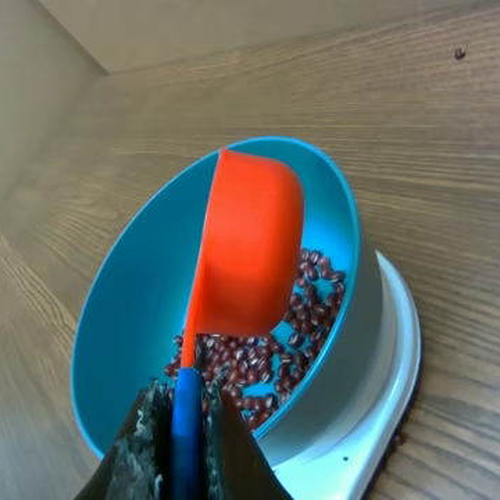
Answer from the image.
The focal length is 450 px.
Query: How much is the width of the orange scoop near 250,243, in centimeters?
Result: That'd be about 2.9 centimeters.
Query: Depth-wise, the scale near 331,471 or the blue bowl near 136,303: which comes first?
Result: The scale is closer to the camera.
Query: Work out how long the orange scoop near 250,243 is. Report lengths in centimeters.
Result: 5.5 centimeters, roughly.
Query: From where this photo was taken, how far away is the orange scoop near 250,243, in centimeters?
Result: 12.7 centimeters or so.
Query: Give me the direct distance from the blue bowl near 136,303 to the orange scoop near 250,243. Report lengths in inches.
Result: Close to 6.6 inches.
